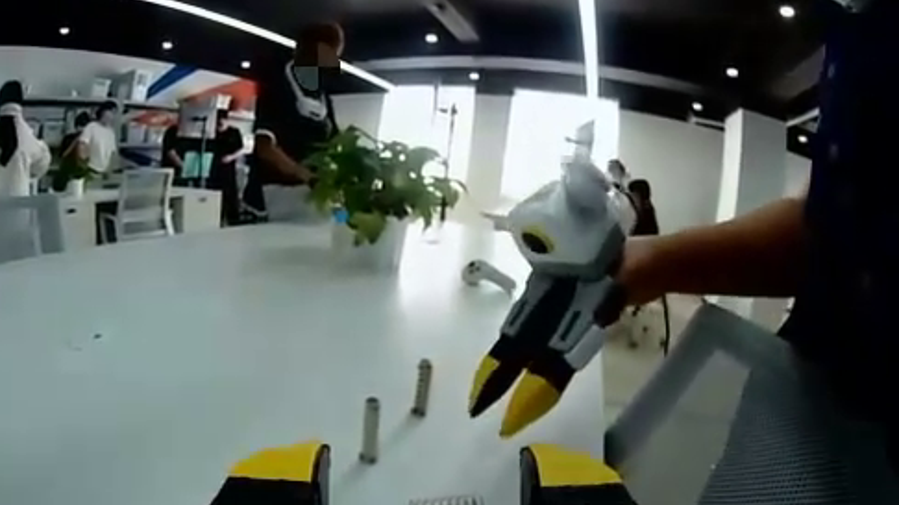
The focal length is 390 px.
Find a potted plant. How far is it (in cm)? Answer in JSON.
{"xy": [374, 182], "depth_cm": 84.6}
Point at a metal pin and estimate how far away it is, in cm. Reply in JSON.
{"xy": [370, 404], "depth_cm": 27.3}
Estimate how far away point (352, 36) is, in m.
4.83
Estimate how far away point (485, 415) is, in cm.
37.5
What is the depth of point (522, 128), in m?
5.17
